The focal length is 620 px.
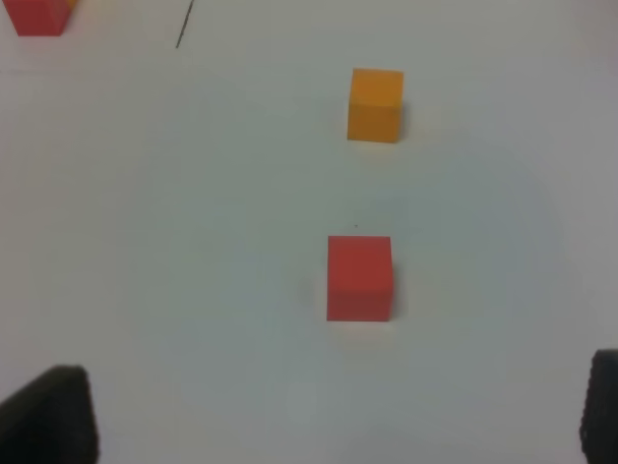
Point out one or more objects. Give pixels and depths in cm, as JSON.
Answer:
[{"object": "orange cube", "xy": [375, 105], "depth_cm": 47.6}, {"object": "red cube", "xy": [358, 277], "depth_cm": 37.2}]

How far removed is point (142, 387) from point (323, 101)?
0.944 ft

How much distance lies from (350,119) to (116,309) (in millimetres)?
227

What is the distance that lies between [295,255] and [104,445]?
0.169 m

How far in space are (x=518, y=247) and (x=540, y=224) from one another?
0.098ft

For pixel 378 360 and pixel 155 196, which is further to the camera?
pixel 155 196

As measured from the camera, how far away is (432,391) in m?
0.372

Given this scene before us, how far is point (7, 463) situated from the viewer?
0.090 metres

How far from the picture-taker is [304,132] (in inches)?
20.15

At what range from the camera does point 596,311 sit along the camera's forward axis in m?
0.410

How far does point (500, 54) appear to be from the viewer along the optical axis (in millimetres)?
585

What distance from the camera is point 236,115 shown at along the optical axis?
52.2 cm

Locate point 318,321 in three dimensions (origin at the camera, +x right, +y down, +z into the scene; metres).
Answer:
(0.006, 0.058, 0.400)

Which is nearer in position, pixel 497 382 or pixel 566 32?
pixel 497 382

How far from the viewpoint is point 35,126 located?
1.657ft

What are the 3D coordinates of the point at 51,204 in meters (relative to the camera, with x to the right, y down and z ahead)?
(-0.188, -0.020, 0.456)

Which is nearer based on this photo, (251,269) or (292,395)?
(292,395)

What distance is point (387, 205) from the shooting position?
464 millimetres
